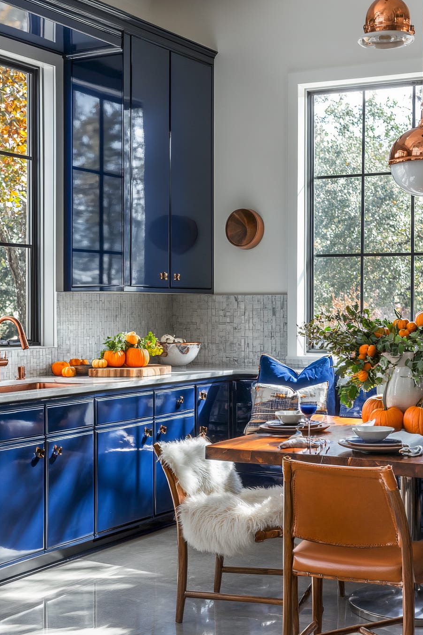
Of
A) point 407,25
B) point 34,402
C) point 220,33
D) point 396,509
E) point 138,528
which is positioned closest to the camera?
point 396,509

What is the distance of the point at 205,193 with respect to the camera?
5.95 metres

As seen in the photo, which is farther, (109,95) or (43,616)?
(109,95)

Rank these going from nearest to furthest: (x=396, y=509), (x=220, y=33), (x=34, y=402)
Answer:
(x=396, y=509), (x=34, y=402), (x=220, y=33)

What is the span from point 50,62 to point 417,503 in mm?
3378

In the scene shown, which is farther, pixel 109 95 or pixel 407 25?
pixel 109 95

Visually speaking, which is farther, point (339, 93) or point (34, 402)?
point (339, 93)

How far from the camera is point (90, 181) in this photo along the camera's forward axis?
5.03 m

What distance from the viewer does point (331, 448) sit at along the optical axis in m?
3.11

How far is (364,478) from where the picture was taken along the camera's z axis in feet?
8.07

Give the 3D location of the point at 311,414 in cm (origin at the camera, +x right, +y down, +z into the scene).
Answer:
(39, 38, 323)

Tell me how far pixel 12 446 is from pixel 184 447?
3.04 ft

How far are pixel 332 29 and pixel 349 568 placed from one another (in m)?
4.06

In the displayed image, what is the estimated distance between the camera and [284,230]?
18.9ft

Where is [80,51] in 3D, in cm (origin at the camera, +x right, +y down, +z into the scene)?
(-81, -164, 503)

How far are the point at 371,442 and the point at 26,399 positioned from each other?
1.76 metres

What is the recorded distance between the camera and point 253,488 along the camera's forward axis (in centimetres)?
475

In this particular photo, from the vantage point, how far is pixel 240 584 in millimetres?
3951

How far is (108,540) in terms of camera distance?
457 cm

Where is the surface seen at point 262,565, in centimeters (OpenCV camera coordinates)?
(26, 128, 425)

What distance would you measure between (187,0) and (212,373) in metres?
2.81

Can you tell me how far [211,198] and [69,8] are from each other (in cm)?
186

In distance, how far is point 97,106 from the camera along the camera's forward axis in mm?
5050
